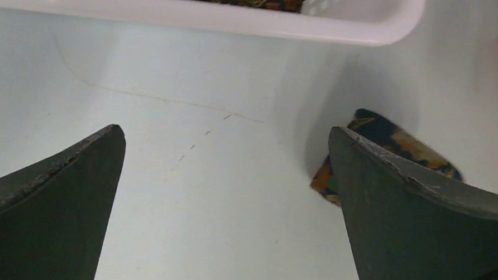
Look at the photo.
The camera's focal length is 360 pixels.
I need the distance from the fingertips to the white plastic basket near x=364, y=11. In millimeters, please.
137 mm.
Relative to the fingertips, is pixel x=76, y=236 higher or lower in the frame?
Lower.
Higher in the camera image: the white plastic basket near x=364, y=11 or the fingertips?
The white plastic basket near x=364, y=11.
